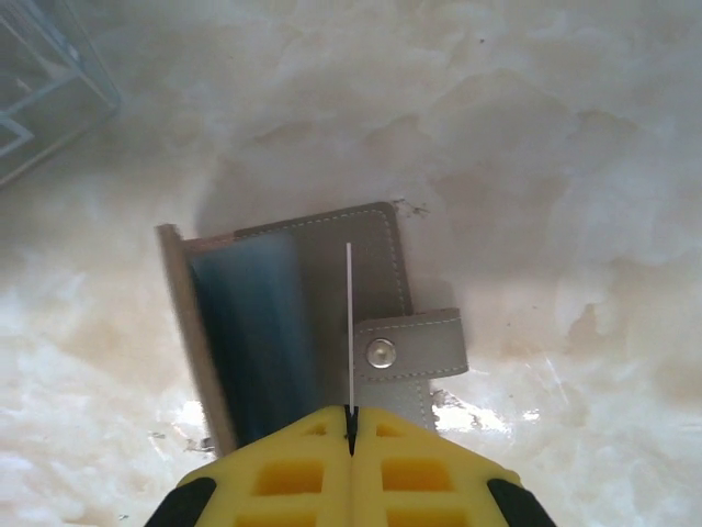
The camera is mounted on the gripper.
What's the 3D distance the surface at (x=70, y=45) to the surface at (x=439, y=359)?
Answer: 6.7 inches.
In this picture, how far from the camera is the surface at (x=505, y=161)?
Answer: 5.7 inches.
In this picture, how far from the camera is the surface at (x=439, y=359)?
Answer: 5.2 inches.
